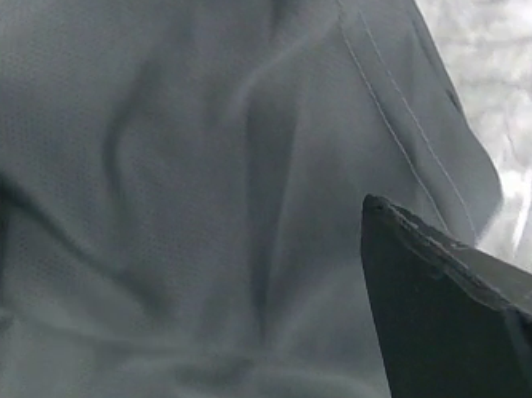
Operator: Is the robot's tool lined up with the cloth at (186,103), allowing 3 centimetres of error?
a) No
b) Yes
Robot: b
Operator: Project the fingertip-to-cloth vector onto the approach axis: how long is it?
Robot: 2.1 centimetres
